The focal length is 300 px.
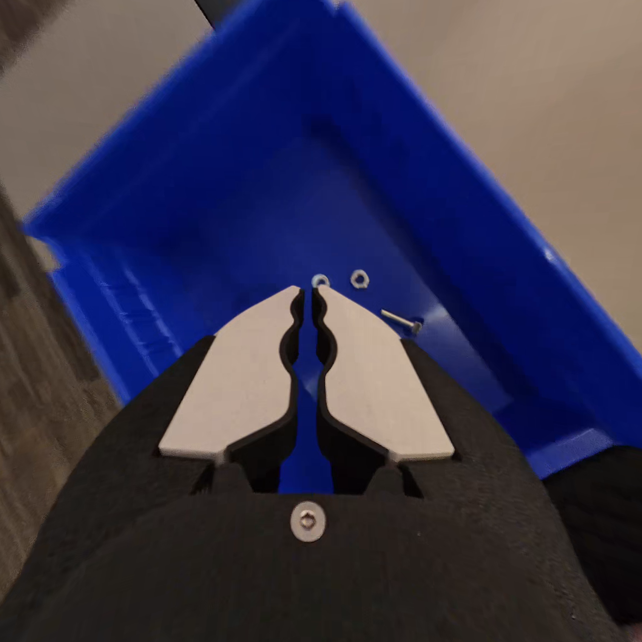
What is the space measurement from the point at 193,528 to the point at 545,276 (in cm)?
15.2

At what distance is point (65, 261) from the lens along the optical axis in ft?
0.593

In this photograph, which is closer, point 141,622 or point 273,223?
point 141,622

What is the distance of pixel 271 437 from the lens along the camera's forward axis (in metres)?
0.069

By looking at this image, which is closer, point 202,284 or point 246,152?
point 246,152

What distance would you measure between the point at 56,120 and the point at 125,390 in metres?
0.306

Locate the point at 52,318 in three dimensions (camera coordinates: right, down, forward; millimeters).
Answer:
(-1094, -16, 1196)

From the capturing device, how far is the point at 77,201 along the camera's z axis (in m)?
0.175

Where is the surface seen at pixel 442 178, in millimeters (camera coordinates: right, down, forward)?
(60, -72, 151)

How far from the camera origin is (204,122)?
18.0 centimetres

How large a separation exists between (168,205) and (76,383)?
4.402 feet

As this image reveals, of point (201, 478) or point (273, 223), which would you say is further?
point (273, 223)

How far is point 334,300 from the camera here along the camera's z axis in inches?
4.52

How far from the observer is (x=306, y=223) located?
0.243 m

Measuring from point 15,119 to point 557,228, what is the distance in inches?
19.90

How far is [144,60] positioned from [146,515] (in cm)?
36.9

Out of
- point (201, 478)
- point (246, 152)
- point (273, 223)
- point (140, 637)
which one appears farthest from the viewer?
point (273, 223)

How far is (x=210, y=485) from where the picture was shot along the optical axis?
0.060 m

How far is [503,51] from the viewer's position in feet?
0.690

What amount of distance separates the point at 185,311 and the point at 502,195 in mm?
227

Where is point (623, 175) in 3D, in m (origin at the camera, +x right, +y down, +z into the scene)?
(0.198, -0.097, 0.203)

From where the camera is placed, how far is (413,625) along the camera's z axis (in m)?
0.042

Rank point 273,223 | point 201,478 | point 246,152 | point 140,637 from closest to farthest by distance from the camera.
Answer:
point 140,637 < point 201,478 < point 246,152 < point 273,223
